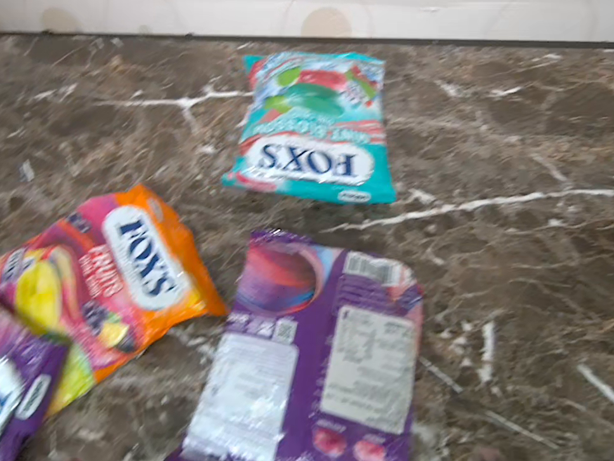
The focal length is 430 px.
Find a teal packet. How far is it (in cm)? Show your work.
Location: (315, 125)
Opposite edges: (244, 126), (384, 128)
Span in the image = sqrt((384 - 244)^2 + (128 - 126)^2) = 140 px
Physical span ≈ 11.6 cm
Distance = focal length * physical span / span in the image = 430 * 11.6 / 140 = 35.6 cm
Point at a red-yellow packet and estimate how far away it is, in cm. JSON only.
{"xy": [108, 279], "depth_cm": 29.5}
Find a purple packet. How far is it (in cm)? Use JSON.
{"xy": [298, 435], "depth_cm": 23.6}
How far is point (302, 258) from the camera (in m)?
0.286
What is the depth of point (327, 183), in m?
0.327
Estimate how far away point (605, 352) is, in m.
0.269
